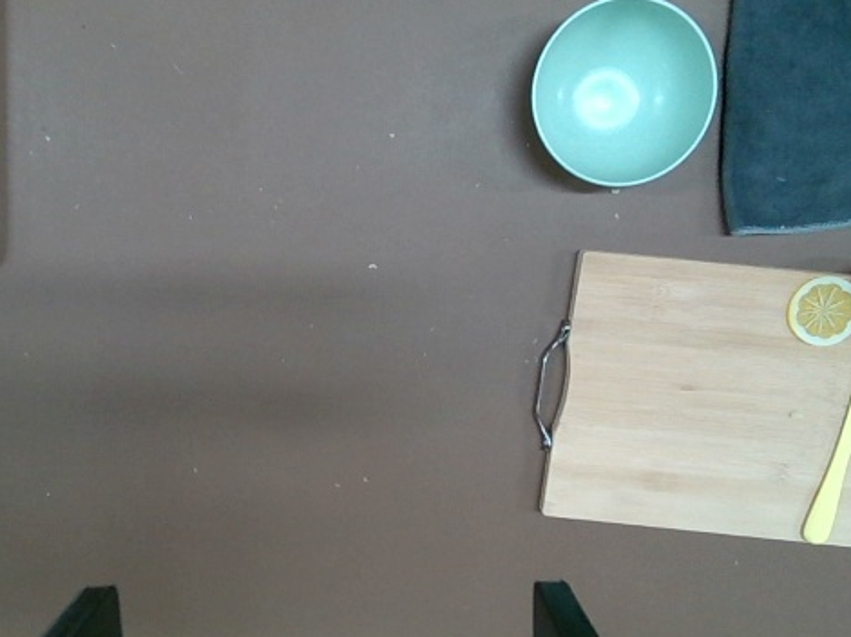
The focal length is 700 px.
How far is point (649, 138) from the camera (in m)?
0.538
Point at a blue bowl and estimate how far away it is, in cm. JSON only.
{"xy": [627, 73], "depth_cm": 53.7}
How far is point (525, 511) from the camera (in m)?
0.637
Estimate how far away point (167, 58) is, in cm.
56.8
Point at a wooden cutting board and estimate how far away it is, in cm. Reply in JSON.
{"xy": [699, 422], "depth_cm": 60.1}
